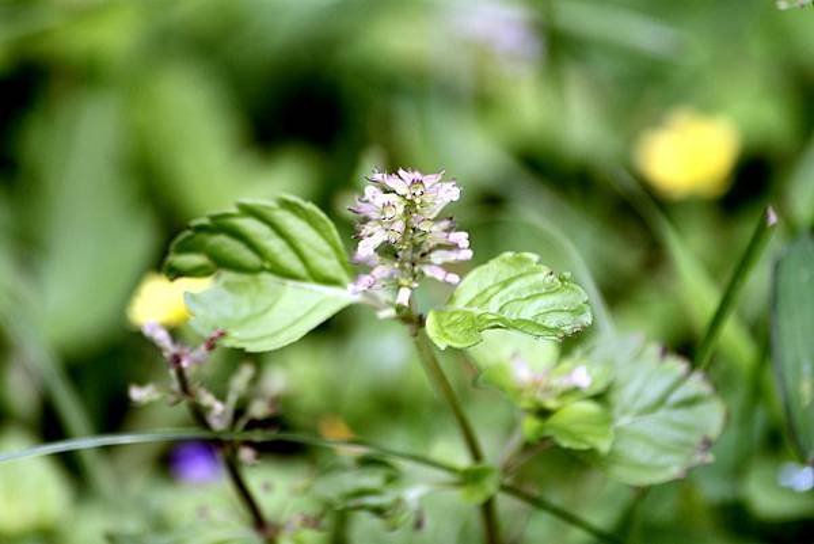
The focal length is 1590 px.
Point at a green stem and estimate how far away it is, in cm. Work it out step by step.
Pixel: (735, 286)
Edges: (696, 366), (772, 209)
Apparent size = sqrt((772 - 696)^2 + (366 - 209)^2) = 174 px
Physical size: about 2.8 cm
Depth = focal length * physical size / apparent size = 1590 * 2.8 / 174 = 25.6 cm
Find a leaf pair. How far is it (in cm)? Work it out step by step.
Pixel: (315, 282)
Edges: (168, 262), (588, 311)
Apparent size = sqrt((588 - 168)^2 + (311 - 262)^2) = 423 px
Physical size: about 6.4 cm
Depth = focal length * physical size / apparent size = 1590 * 6.4 / 423 = 24.1 cm
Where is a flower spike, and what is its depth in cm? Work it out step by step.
Pixel: (406, 232)
Edges: (395, 303), (418, 171)
Apparent size = sqrt((418 - 395)^2 + (303 - 171)^2) = 134 px
Physical size: about 1.9 cm
Depth = focal length * physical size / apparent size = 1590 * 1.9 / 134 = 22.5 cm
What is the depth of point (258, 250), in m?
0.242
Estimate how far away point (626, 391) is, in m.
0.251
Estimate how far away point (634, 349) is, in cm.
25.3
